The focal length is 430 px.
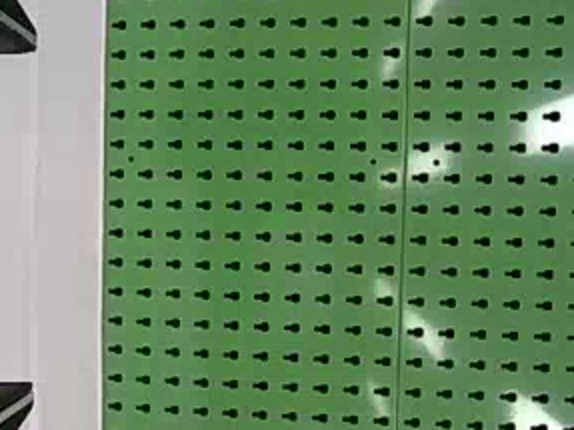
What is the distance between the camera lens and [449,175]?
711 mm

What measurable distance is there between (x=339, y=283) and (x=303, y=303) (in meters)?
0.067

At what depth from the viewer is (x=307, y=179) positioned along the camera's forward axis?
71.0 centimetres

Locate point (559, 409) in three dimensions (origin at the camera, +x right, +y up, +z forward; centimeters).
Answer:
(42.9, -30.8, 71.8)

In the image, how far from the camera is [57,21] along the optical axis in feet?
1.852

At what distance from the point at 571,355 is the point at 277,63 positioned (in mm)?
660

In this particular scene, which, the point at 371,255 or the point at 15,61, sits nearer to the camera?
the point at 15,61

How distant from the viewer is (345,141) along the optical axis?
27.91 inches

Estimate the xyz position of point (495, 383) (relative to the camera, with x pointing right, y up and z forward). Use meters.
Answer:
(0.331, -0.270, 0.717)

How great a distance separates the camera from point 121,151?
70.4cm

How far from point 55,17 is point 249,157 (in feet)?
1.118

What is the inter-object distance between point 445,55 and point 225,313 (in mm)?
546

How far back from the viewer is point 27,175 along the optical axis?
49.1cm

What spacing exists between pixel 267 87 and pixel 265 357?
449mm

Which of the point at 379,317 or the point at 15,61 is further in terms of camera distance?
the point at 379,317

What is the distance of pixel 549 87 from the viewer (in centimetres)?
71.3

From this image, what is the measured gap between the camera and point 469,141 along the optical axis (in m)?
0.711

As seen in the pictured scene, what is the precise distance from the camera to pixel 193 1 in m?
0.700

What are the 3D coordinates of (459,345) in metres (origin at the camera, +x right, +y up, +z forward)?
(0.274, -0.209, 0.716)

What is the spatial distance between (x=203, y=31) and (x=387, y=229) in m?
0.442
